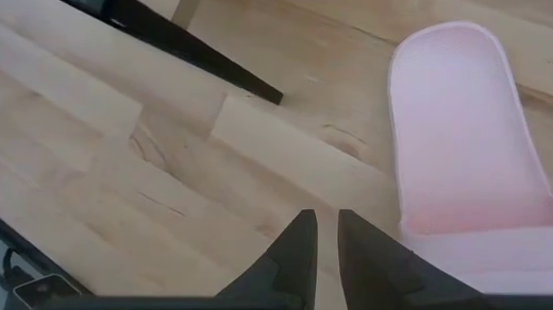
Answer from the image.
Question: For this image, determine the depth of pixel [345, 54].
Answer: 0.269 meters

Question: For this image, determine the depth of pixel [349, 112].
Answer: 0.266 meters

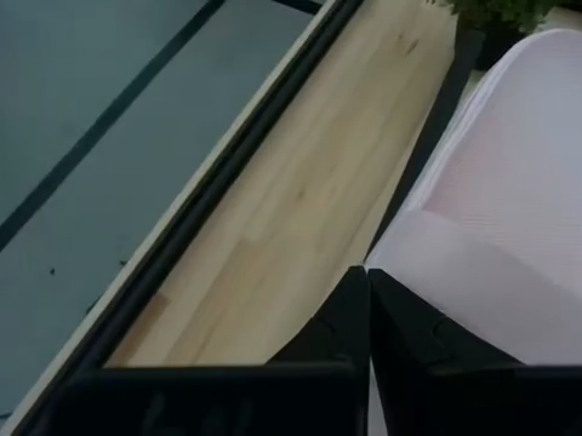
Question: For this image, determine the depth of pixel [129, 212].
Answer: 1.377 meters

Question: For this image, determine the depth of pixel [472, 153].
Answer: 0.151 meters

